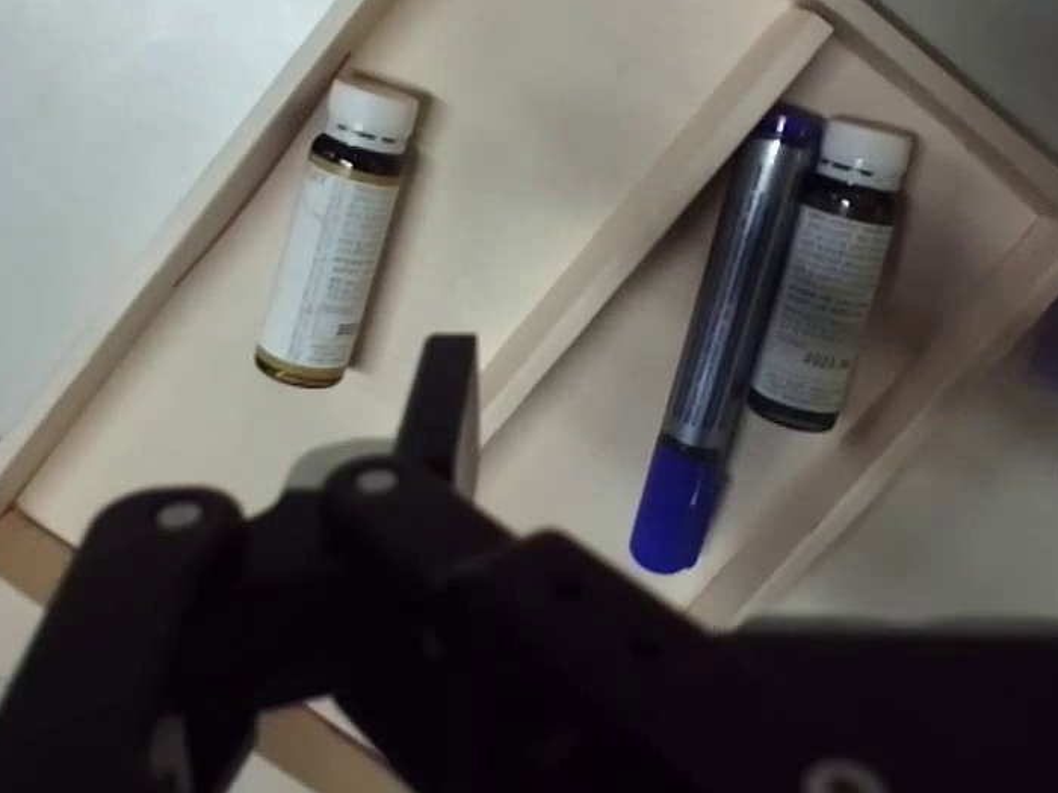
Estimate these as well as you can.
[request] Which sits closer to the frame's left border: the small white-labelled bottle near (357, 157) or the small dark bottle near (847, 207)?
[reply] the small white-labelled bottle
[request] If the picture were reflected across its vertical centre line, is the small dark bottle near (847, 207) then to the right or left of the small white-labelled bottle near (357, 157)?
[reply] left
